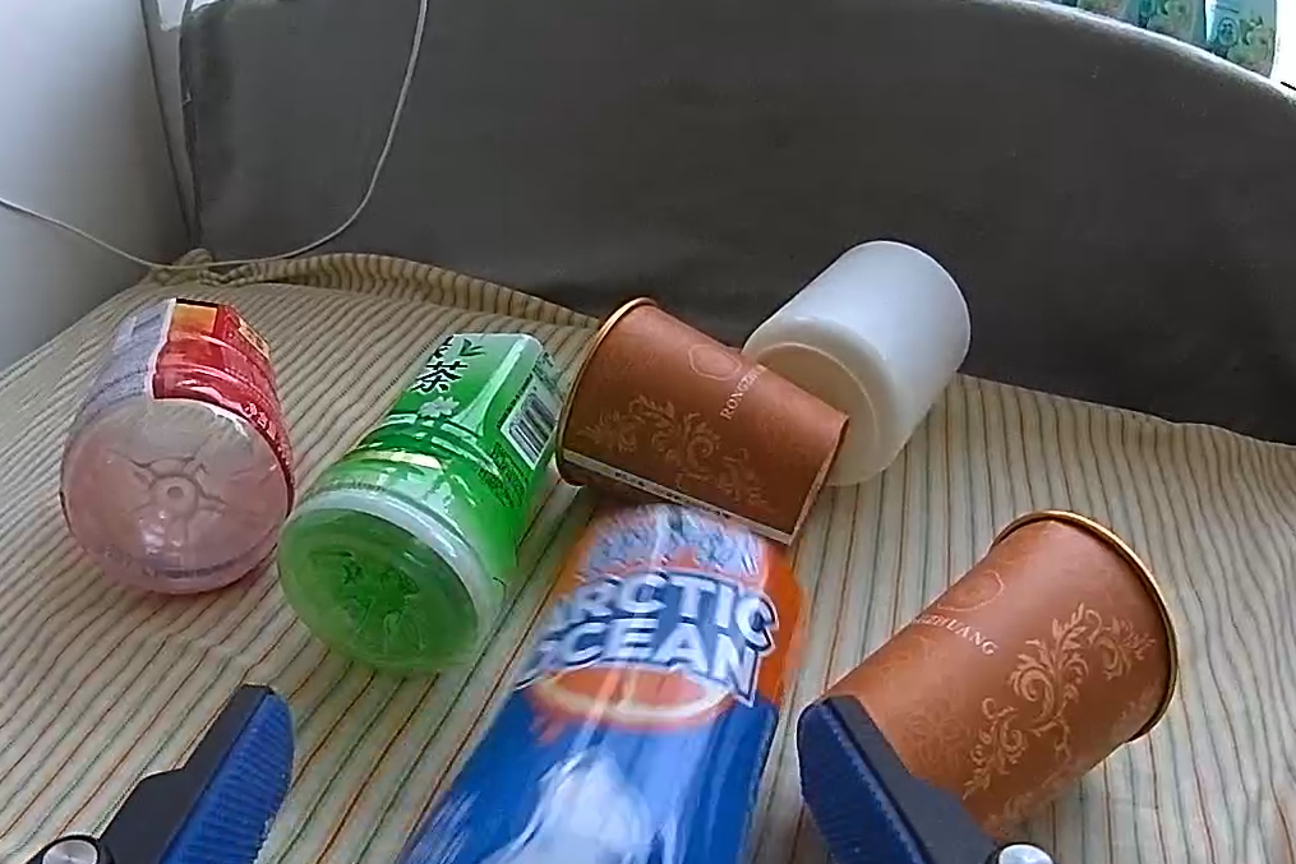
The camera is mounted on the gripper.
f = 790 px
[request] If a sideways scanning beam hits the pink bottle at (178,465) after the white cup, is it travelling toward the left or right?
A: right B: left
[reply] B
[request] If the camera photo were rotated 360 degrees, which side of the white cup would the pink bottle at (178,465) appear on: left or right?
A: left B: right
[reply] A
[request] Pushing a blind up over this picture from the bottom, which disappears first: the green bottle at (416,517) or the white cup?
A: the green bottle B: the white cup
[reply] A
